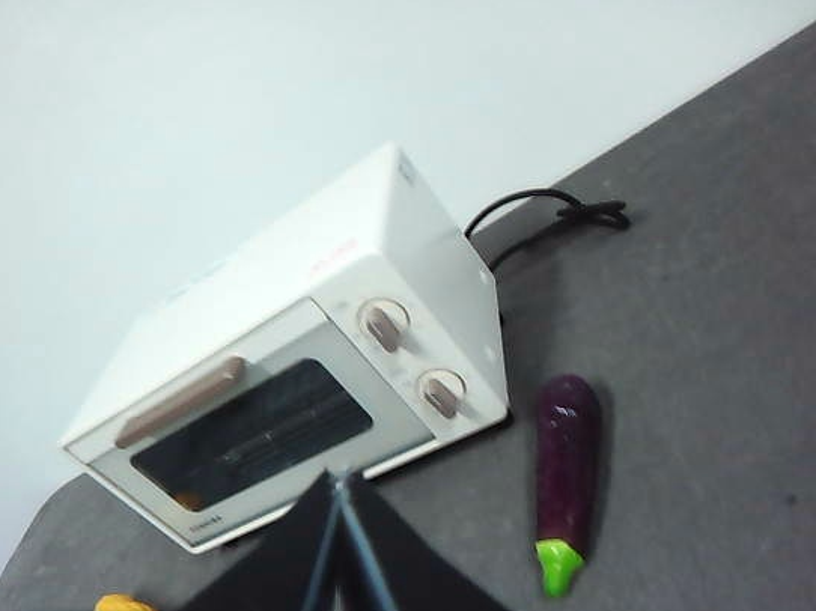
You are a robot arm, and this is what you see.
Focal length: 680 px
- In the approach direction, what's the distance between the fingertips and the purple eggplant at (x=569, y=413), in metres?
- Approx. 0.312 m.
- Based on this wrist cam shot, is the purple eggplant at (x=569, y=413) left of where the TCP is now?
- No
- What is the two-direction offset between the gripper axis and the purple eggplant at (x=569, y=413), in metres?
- Right by 0.157 m, down by 0.137 m.
